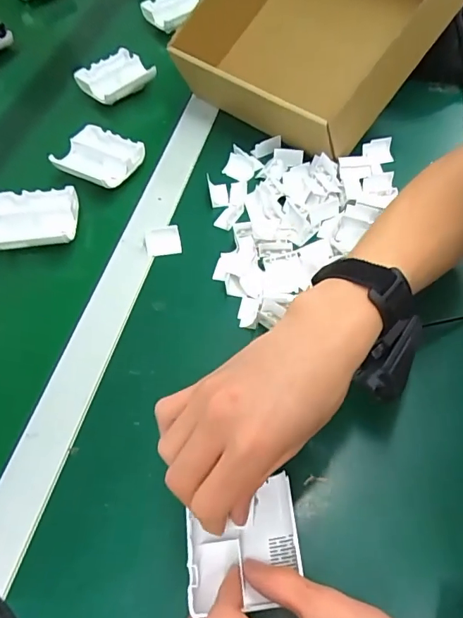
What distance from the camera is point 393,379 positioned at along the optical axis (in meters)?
0.294

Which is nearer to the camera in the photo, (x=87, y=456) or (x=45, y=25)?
(x=87, y=456)

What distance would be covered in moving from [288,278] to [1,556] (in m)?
0.305

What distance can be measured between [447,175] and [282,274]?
157 mm

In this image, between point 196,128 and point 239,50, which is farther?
point 239,50

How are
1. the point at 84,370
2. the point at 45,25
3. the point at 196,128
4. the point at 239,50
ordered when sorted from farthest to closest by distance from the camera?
the point at 45,25 > the point at 239,50 > the point at 196,128 > the point at 84,370

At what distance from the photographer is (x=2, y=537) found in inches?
12.27

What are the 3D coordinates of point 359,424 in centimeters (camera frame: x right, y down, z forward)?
(10.4, 9.4, 35.5)

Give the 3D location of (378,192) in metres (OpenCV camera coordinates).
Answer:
(0.149, -0.115, 0.460)

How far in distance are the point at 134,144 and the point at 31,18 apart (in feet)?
1.438

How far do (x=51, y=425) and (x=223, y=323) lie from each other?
162 mm

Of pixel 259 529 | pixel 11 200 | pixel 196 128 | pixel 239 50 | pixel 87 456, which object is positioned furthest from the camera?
pixel 239 50

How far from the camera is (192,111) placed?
56.7 centimetres

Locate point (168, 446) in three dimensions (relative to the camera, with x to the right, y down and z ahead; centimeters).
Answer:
(-3.6, 8.1, 26.4)

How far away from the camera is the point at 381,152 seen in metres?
0.504

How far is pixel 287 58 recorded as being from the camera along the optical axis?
2.174 ft

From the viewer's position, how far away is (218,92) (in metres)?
0.544

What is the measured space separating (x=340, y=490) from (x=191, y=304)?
20.6 centimetres

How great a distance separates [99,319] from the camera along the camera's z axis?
1.397 ft

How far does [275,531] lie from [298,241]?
270 mm

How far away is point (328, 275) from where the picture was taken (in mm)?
306

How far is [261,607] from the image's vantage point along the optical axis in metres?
0.263

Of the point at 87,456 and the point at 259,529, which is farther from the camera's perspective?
the point at 87,456
